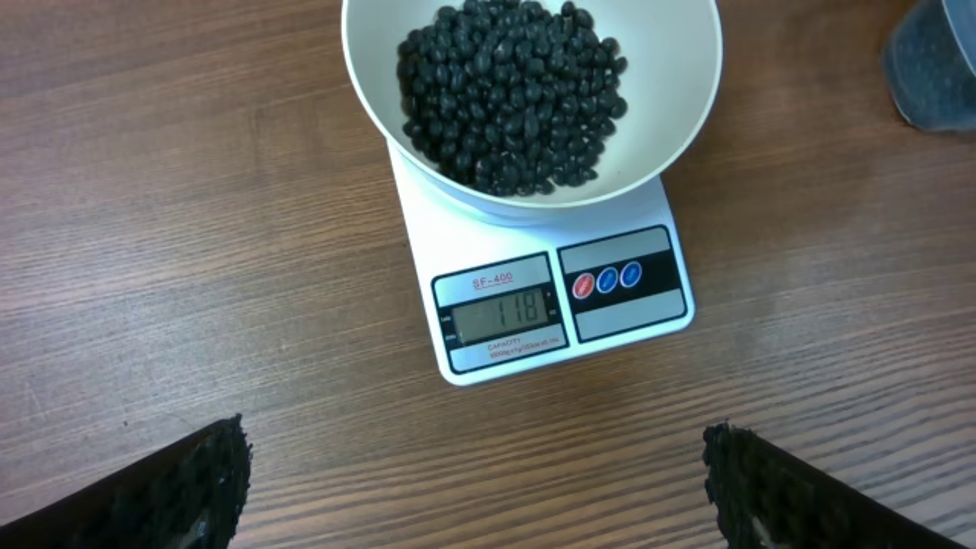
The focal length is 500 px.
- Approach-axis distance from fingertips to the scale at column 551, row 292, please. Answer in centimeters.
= 17.7
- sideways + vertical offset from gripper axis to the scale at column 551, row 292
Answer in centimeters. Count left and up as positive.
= -3.4, -5.9
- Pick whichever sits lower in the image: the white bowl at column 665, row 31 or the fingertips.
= the fingertips
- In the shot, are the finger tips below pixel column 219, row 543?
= no
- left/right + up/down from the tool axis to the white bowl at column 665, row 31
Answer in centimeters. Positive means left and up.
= -9.0, +7.4
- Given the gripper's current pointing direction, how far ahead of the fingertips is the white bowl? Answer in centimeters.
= 21.2
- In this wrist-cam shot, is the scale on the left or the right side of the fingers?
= right
